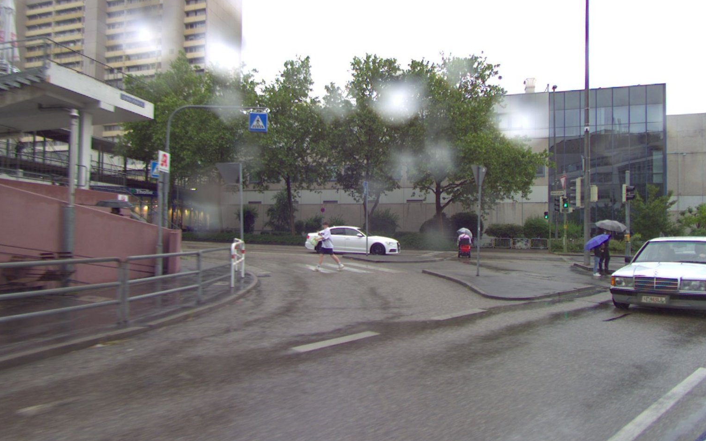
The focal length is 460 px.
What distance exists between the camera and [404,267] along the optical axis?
1672cm

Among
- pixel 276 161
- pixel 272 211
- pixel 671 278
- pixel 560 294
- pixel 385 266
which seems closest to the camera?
pixel 671 278

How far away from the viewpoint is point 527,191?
38885 millimetres

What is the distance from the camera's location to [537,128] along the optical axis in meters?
47.2

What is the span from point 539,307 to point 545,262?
11.4m

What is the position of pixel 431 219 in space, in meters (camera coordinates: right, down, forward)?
(7.36, -0.10, 44.07)

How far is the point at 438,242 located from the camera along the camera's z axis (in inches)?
1452

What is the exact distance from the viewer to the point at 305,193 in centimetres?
5339

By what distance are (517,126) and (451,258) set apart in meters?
31.5

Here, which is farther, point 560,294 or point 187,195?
point 187,195

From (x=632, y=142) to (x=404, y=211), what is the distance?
73.0ft

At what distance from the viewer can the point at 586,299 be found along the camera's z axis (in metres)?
10.2

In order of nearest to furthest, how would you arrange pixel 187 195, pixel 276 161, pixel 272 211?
pixel 276 161 → pixel 272 211 → pixel 187 195

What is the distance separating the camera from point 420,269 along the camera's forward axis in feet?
51.2

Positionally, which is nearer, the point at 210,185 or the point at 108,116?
the point at 108,116

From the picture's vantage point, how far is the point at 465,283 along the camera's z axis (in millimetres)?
12530

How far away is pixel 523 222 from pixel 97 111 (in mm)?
40884

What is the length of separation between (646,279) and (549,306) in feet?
5.61

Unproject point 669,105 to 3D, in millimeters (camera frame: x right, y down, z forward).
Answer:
(29167, -10231, 44424)

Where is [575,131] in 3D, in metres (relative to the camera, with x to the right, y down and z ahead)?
(23.39, -9.04, 50.25)

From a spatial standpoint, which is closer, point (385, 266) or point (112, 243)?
point (112, 243)

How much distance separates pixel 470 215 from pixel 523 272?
28.4m

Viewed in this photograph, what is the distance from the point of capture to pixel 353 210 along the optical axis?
170 ft
